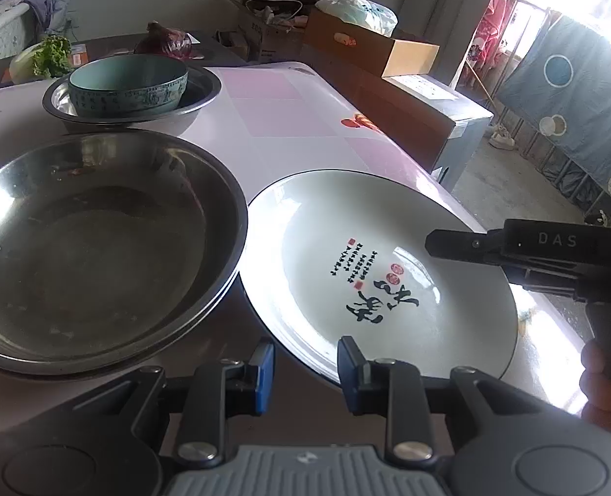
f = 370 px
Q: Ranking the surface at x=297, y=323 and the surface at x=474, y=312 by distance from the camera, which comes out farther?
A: The surface at x=474, y=312 is deeper.
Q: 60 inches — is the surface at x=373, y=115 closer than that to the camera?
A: Yes.
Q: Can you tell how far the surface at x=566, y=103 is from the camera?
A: It's about 67.2 inches away.
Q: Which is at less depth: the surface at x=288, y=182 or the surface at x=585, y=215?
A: The surface at x=288, y=182 is closer to the camera.
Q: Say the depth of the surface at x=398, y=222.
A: Somewhere near 10.6 inches.
